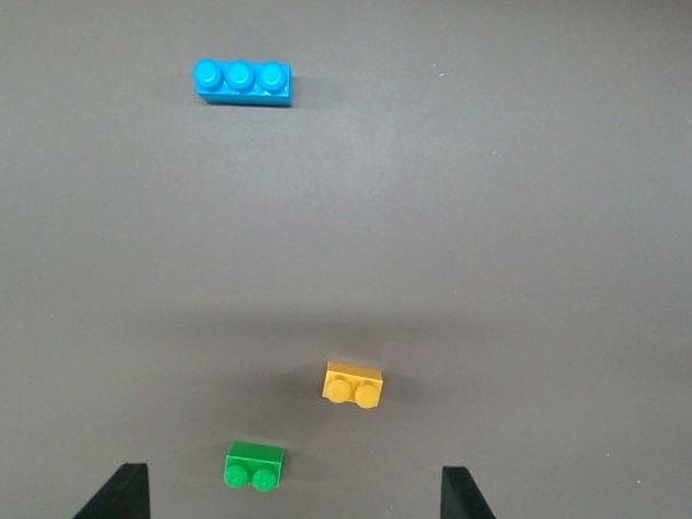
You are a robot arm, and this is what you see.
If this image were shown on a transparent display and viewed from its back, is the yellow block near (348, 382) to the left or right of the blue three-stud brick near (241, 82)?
left
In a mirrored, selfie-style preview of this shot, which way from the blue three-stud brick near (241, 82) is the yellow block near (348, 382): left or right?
left
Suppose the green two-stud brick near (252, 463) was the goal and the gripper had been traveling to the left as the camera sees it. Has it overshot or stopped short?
stopped short
